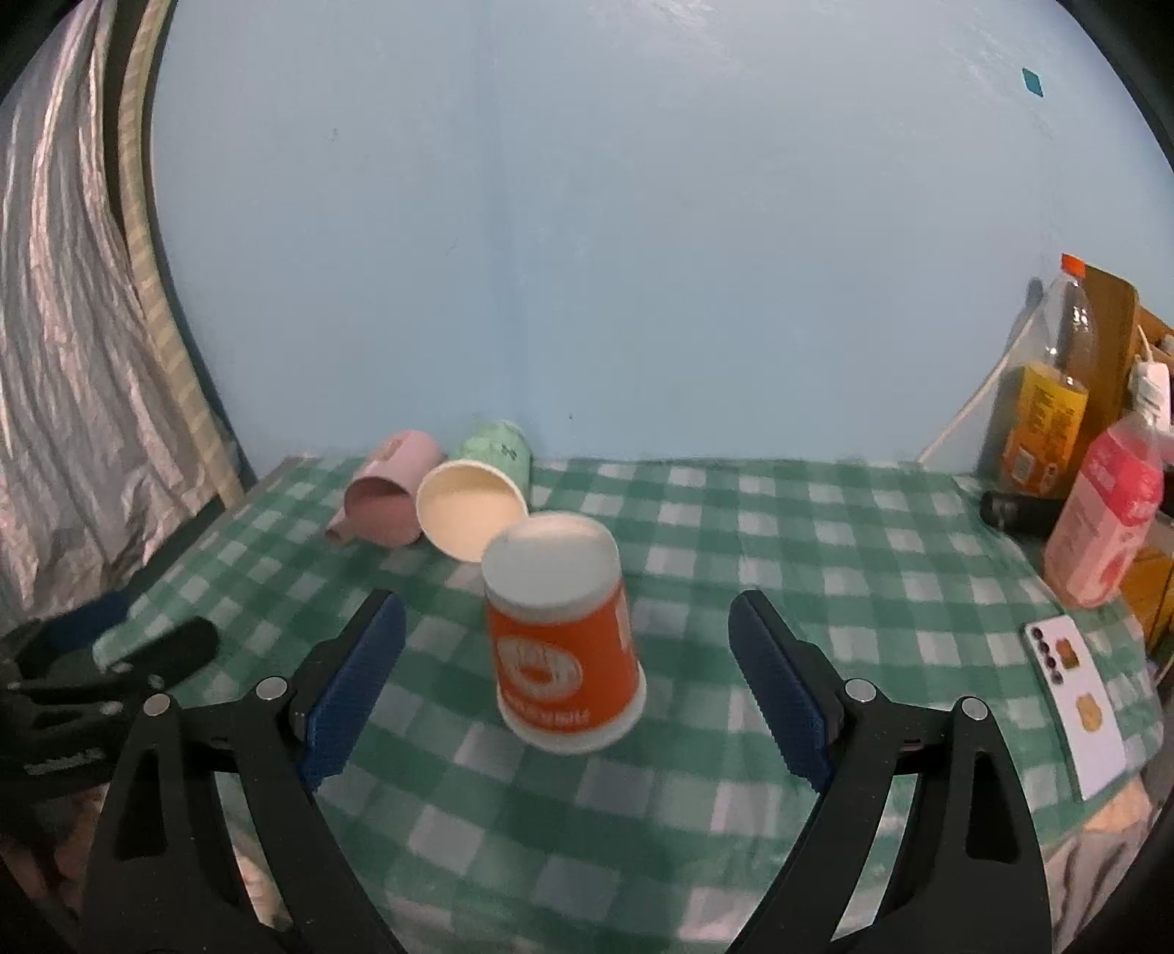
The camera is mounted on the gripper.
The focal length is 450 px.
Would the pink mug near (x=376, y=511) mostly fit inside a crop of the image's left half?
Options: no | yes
yes

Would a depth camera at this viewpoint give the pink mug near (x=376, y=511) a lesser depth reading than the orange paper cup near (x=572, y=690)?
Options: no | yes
no

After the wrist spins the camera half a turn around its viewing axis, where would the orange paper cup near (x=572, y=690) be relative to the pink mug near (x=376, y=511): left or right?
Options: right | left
left

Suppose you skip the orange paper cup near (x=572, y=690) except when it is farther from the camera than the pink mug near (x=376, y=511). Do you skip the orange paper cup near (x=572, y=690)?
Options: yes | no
yes

